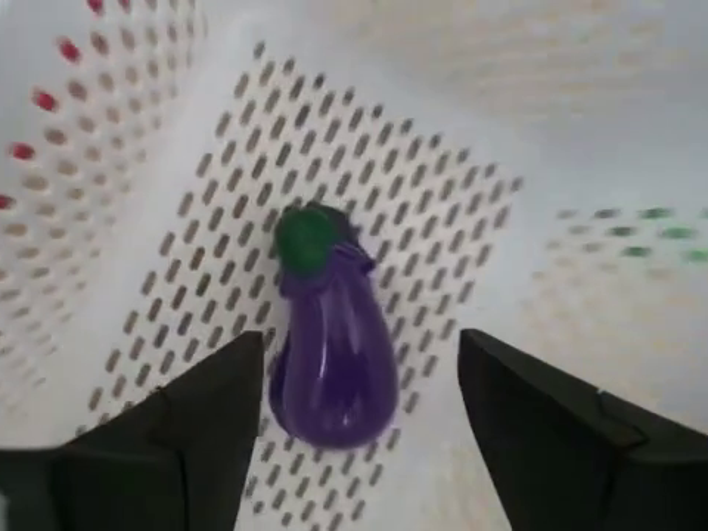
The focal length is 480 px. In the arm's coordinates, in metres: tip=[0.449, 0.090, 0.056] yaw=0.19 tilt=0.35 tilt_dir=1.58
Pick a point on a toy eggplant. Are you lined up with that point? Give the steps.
Toy eggplant: at (332, 388)
Where the gripper would land: (349, 336)
Error right in the picture ≈ -0.005 m
Error up in the picture ≈ -0.013 m
Picture right, in the arm's axes = (cos(yaw), sin(yaw)) = (cos(0.19), sin(0.19)) = (0.982, 0.189)
Picture up, in the arm's axes = (-sin(yaw), cos(yaw)) = (-0.189, 0.982)
Move = error right × picture right + error up × picture up = -0.005 × (0.982, 0.189) + (-0.013) × (-0.189, 0.982) = (-0.002, -0.014) m
Target = tip + move = (0.449, 0.090) + (-0.002, -0.014) = (0.447, 0.076) m
Distance to move = √((-0.002)² + (-0.014)²) = 0.014 m
Lined up (within 0.02 m)? 0.014 < 0.02, so yes
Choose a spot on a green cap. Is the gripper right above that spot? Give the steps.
Green cap: at (306, 230)
Where the gripper would land: (349, 336)
Error right in the picture ≈ -0.011 m
Error up in the picture ≈ 0.029 m
Picture right, in the arm's axes = (cos(yaw), sin(yaw)) = (cos(0.19), sin(0.19)) = (0.982, 0.189)
Picture up, in the arm's axes = (-sin(yaw), cos(yaw)) = (-0.189, 0.982)
Move = error right × picture right + error up × picture up = -0.011 × (0.982, 0.189) + 0.029 × (-0.189, 0.982) = (-0.016, 0.026) m
Target = tip + move = (0.449, 0.090) + (-0.016, 0.026) = (0.433, 0.116) m
Distance to move = √((-0.016)² + 0.026²) = 0.031 m
Lined up (within 0.02 m)? 0.031 ≥ 0.02, so no
